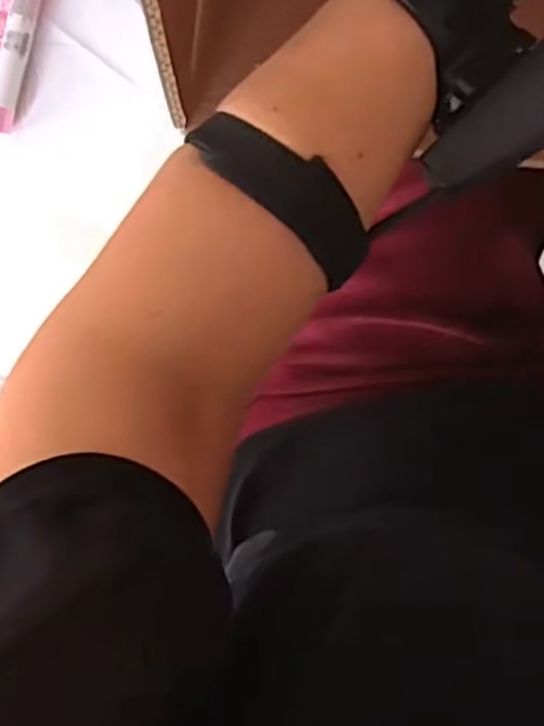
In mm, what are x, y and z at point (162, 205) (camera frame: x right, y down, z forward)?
(-35, -51, 268)

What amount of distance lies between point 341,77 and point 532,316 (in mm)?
322

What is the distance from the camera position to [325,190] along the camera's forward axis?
28.5 centimetres

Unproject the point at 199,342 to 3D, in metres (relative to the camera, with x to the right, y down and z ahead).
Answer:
(-0.023, -0.007, 0.265)

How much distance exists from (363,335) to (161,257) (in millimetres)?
247

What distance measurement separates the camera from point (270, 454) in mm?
459

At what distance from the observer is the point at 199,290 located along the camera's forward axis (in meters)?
0.262

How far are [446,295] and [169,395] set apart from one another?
0.280m

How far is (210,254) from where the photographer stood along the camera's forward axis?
263 millimetres

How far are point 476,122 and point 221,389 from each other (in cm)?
13.2

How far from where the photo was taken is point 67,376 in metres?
0.250

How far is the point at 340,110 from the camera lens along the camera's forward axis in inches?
10.58

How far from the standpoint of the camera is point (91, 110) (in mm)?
536

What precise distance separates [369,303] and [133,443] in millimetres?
265

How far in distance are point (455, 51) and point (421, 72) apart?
0.014 m

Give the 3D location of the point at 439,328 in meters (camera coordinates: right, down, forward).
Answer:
(0.097, -0.021, 0.495)

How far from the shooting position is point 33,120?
525mm

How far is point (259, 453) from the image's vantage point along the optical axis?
1.502 feet
